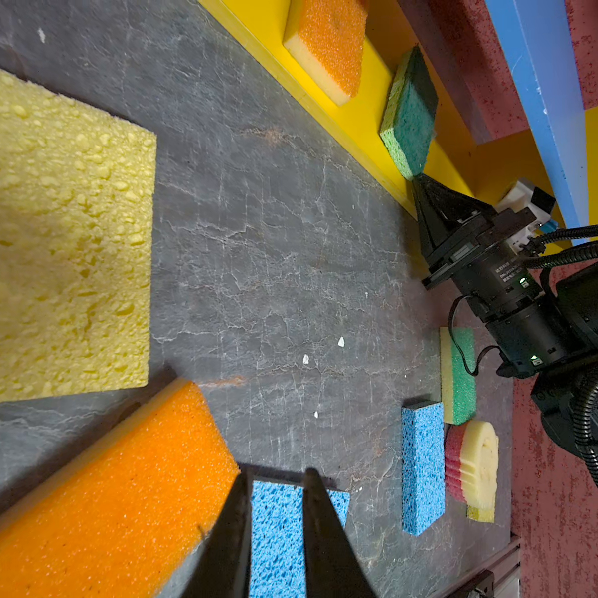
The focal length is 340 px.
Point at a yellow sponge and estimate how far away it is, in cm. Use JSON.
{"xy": [41, 232], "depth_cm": 13.7}
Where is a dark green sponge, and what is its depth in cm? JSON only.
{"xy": [409, 113], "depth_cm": 34.5}
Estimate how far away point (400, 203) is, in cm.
38.6
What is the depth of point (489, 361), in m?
0.59
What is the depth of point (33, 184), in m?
0.14
